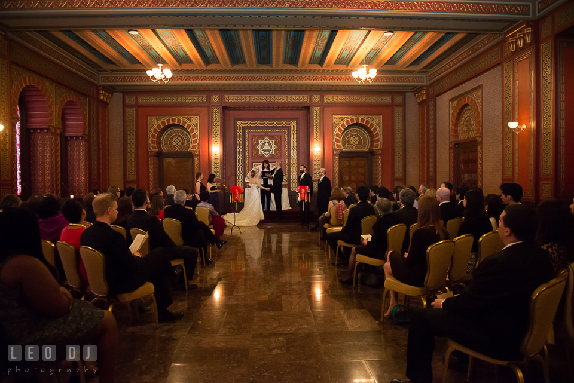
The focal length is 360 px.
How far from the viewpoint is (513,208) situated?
1858 mm

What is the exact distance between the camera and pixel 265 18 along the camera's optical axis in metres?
6.36

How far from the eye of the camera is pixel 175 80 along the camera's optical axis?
10570 millimetres

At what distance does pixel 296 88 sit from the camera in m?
11.2

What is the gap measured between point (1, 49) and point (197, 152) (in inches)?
215

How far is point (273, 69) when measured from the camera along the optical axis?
1049 cm

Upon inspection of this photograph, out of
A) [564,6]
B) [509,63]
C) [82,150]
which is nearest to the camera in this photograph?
[564,6]

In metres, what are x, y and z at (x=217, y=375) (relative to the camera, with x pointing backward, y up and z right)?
(-2.35, -1.19, -0.45)

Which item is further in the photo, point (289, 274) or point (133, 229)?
point (289, 274)

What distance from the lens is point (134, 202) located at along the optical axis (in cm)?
380

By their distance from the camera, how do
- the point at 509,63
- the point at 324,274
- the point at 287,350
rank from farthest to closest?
1. the point at 509,63
2. the point at 324,274
3. the point at 287,350

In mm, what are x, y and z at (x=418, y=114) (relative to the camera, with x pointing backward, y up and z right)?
(-11453, 2425, 4145)

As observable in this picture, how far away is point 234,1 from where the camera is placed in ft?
19.9

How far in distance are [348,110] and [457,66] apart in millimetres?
3456

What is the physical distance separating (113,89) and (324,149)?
6.69 metres

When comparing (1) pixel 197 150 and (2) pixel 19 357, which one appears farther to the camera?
(1) pixel 197 150

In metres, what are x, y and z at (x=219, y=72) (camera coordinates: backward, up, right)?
(-10.60, 3.46, -1.98)

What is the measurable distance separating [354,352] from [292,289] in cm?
159

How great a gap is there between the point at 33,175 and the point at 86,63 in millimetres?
3340

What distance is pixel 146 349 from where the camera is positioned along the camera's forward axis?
2730 millimetres

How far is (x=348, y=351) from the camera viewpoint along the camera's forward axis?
268 cm

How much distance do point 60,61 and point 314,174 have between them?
287 inches

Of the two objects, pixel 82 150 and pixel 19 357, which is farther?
pixel 82 150
